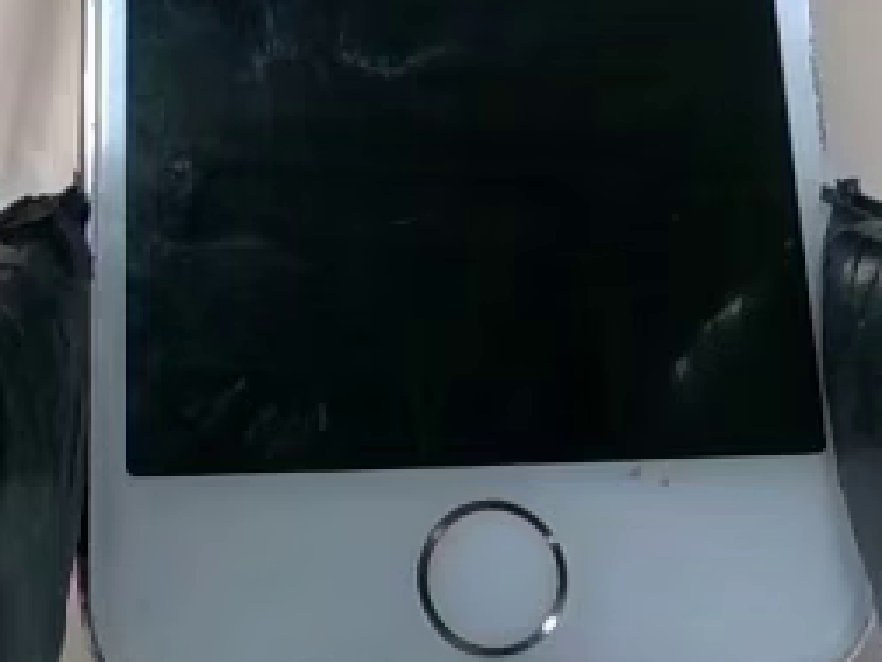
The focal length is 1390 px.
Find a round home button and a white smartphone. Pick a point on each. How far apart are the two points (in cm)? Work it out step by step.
Round home button: at (491, 562), depth ~ 9.3 cm
White smartphone: at (453, 141), depth ~ 9.9 cm
Offset in the image plane ~ 2.8 cm
Depth offset = 9.9 - 9.3 = 0.6 cm
Total distance = sqrt(offset in the image plane**2 + depth offset**2) = sqrt(2.8**2 + 0.6**2) = 2.9 cm
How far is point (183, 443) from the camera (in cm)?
9.4
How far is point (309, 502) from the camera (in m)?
0.09
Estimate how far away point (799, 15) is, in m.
0.10
